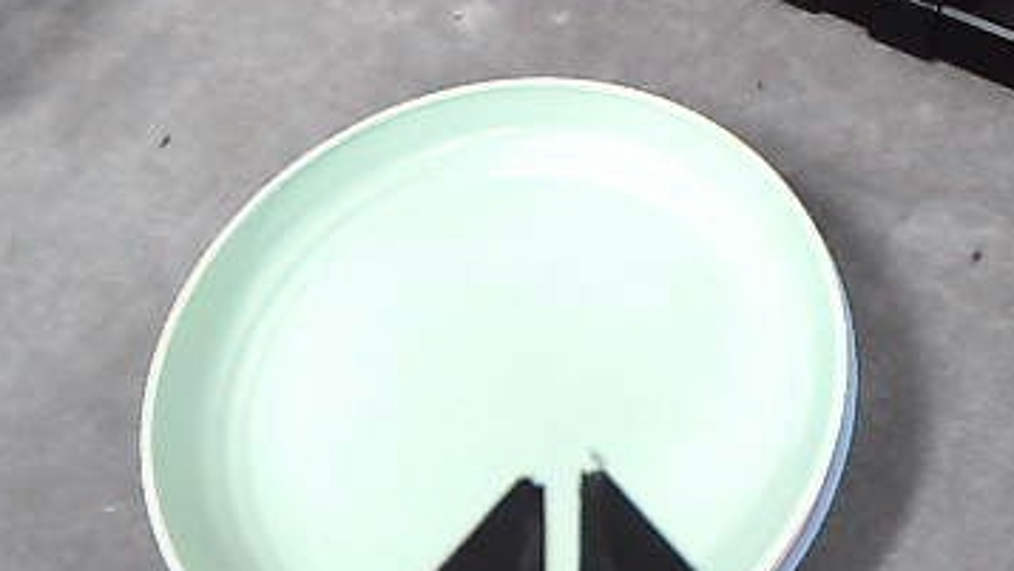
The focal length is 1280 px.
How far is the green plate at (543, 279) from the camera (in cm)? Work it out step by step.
True size ~ 20.6 cm
Edges: (156, 351), (847, 438)
Size in pixels = sqrt((847 - 156)**2 + (438 - 351)**2) = 696 px
Distance from the camera = focal length * true size / size in pixels = 1280 * 20.6 / 696 = 37.9 cm
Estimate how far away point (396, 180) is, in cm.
42.8
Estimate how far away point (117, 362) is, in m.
0.442
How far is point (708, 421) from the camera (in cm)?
36.8
